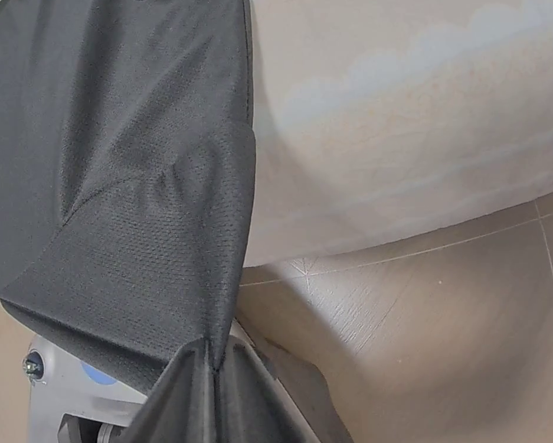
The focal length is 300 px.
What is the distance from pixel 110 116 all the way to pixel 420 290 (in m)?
0.49

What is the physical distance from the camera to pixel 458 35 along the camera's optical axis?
106 mm

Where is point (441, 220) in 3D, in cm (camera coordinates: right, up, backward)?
(13.2, -0.1, -23.7)

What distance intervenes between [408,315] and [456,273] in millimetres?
98

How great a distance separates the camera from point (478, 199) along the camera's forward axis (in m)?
0.21

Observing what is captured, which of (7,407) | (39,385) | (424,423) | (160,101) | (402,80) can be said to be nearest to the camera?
(402,80)

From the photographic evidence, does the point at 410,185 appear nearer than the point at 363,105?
No

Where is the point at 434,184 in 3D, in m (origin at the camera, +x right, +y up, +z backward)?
(0.093, 0.019, -0.173)

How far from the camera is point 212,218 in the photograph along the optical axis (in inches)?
4.72

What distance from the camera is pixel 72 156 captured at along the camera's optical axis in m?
0.15

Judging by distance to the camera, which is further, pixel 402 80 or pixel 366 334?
pixel 366 334

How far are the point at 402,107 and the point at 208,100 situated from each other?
0.280 ft

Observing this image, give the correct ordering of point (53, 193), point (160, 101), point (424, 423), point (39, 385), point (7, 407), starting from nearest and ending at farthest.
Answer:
point (160, 101) < point (53, 193) < point (39, 385) < point (424, 423) < point (7, 407)

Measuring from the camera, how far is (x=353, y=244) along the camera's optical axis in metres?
0.26

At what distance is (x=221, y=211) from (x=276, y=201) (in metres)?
0.05

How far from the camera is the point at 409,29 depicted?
0.363 ft

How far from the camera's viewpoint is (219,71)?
12.8 centimetres

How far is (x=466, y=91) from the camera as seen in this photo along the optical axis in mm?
117

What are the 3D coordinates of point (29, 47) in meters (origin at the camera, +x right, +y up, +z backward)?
(-0.243, 0.173, -0.210)

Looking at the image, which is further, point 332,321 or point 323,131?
point 332,321

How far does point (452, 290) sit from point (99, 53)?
1.768ft

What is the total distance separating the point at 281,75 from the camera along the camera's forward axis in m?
0.12

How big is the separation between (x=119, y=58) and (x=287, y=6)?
0.11 m
